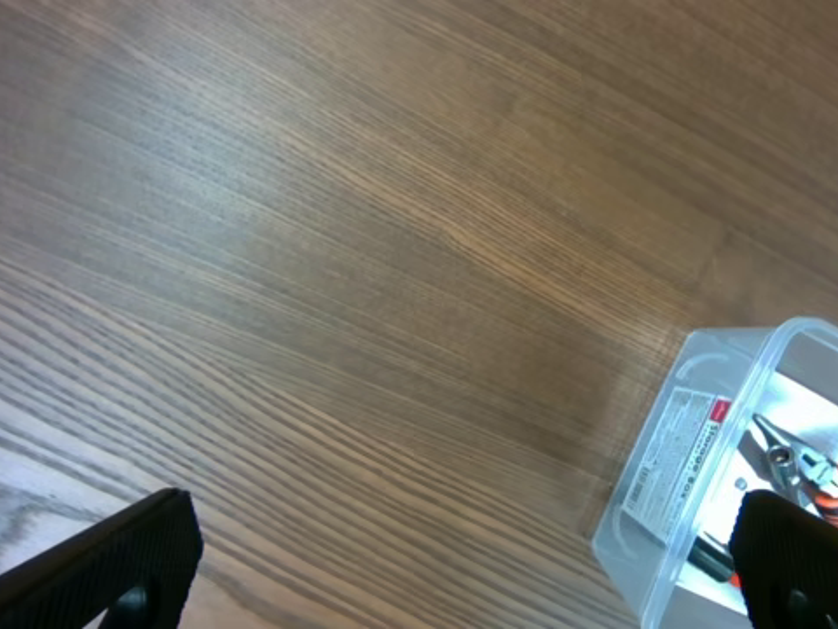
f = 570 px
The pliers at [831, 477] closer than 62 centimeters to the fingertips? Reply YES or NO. YES
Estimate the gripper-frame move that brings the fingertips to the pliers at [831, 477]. right by 25.1 centimeters, down by 20.0 centimeters and forward by 23.2 centimeters
